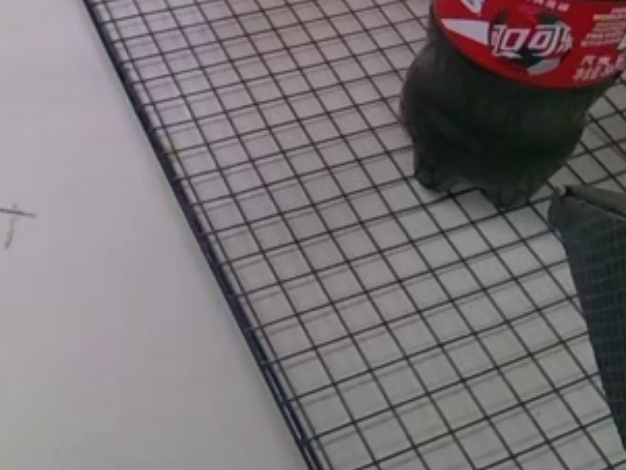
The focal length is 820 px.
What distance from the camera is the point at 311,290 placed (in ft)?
0.884

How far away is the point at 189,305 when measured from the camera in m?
0.259

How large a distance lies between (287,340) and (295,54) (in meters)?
0.130

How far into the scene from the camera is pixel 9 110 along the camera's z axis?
293 mm

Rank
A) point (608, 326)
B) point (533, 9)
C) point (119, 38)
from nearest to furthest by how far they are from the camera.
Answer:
point (608, 326) < point (533, 9) < point (119, 38)

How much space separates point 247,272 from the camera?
0.270 metres

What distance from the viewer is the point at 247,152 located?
299 mm

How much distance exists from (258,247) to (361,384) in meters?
0.057

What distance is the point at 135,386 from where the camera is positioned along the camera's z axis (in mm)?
241

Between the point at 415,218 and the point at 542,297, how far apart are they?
4.8 centimetres

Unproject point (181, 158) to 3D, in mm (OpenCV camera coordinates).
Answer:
(-48, -28, 292)

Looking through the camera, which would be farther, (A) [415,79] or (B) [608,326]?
(A) [415,79]

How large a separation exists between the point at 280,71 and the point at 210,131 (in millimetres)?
44

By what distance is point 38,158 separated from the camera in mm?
283

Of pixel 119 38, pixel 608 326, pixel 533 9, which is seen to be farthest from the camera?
pixel 119 38

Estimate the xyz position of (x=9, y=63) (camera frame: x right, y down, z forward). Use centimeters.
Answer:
(-11.9, -6.8, 30.6)

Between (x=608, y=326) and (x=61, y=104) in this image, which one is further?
(x=61, y=104)

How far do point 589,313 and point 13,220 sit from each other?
8.35 inches

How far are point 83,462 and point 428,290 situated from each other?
121mm

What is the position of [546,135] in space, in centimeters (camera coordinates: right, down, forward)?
(7.3, -3.2, 27.2)

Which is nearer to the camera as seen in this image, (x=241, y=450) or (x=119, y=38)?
(x=241, y=450)

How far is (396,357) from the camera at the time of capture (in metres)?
0.260

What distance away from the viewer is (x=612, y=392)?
0.096 meters
